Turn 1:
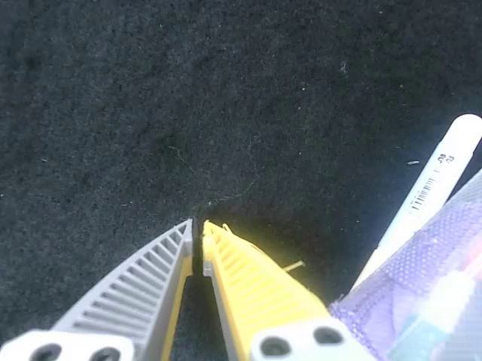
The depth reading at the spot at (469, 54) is 16.2 cm.
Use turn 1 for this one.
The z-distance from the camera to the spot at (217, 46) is 17.3 cm.
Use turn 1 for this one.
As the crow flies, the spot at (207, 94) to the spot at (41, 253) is 11.0 cm.
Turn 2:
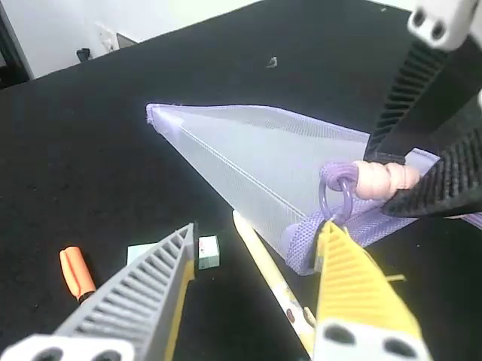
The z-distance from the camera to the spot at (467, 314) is 21.7 cm.
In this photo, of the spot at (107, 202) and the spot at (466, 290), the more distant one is the spot at (107, 202).
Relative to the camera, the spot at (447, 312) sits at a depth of 22.0 cm.
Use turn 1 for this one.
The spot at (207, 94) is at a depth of 17.0 cm.
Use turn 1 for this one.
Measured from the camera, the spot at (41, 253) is 16.2 cm away.
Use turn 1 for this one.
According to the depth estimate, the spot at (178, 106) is 17.1 cm from the camera.
